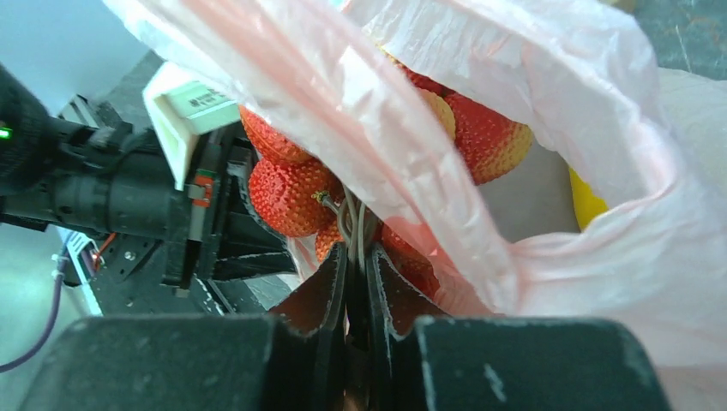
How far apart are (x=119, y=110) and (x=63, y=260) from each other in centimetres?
23.6

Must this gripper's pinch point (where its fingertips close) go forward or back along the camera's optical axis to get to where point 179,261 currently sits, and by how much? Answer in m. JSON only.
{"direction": "forward", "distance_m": 0.063}

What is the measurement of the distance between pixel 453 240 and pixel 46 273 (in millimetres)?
583

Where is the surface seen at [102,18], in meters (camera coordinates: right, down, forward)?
(-0.422, -0.308, 0.597)

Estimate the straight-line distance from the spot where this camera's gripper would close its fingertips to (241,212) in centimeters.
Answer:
10.1

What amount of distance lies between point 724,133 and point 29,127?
15.58 inches

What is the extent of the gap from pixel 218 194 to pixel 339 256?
101 mm

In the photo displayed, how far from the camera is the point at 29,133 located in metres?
0.154

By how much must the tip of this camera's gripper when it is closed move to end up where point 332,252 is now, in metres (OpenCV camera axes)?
(-0.009, -0.002, -0.022)

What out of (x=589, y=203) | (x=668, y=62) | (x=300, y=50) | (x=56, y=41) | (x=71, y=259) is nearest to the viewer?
(x=300, y=50)

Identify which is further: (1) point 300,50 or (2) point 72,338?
(1) point 300,50

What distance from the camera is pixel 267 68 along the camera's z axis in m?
0.106

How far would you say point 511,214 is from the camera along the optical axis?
0.287 m

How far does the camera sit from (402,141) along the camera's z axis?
0.343 ft

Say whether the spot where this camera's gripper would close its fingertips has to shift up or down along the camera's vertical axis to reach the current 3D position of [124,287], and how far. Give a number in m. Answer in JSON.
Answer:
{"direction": "down", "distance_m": 0.073}

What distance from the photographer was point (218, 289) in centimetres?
37.2

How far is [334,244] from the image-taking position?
0.140m

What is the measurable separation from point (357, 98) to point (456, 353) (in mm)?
85

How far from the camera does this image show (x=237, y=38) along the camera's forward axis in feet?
0.344

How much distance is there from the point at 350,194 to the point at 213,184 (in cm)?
8.7

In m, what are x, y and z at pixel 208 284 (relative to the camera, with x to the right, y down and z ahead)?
(-0.157, 0.080, 0.378)

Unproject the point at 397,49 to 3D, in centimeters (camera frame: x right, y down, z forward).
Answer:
(1.2, -5.4, 12.5)

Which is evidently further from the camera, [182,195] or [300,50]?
[182,195]

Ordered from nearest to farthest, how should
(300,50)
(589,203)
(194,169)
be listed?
(300,50), (194,169), (589,203)

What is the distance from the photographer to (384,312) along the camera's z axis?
78mm

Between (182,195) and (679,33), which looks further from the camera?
(679,33)

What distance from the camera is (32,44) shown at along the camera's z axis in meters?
0.560
